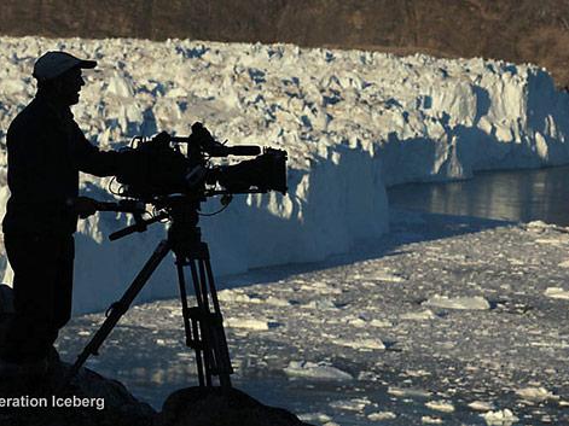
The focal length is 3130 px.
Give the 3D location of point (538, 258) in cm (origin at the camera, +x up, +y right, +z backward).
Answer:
(-41, 229, -2822)

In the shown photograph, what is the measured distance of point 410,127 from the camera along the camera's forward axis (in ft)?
142

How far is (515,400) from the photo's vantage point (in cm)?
1698

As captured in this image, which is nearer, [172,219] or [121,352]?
[172,219]

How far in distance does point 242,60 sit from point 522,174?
534 cm

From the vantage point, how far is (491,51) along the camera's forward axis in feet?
260

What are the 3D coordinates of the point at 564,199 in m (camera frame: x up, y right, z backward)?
(0.17, 3.60, -40.19)

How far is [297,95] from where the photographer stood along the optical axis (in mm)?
42812

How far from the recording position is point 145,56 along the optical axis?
49657 mm

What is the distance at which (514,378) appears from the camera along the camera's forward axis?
18.0 metres

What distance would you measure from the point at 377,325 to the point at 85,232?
7.32 ft

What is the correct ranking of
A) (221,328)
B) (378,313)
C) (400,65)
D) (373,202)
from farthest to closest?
(400,65)
(373,202)
(378,313)
(221,328)

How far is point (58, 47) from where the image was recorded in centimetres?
5094

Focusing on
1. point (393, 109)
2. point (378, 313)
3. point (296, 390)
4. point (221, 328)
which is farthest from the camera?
point (393, 109)

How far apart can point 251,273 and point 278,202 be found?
1.81m

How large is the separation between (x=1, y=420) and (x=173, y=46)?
145 feet

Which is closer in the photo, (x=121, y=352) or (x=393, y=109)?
(x=121, y=352)

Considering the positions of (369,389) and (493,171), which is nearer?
(369,389)

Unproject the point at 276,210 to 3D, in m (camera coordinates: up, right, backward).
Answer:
(0.02, -0.07, -27.19)

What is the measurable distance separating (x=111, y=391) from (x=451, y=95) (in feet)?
124

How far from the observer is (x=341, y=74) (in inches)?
1939

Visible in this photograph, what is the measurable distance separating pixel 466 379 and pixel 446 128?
1084 inches

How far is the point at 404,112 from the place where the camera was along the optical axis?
43968 millimetres
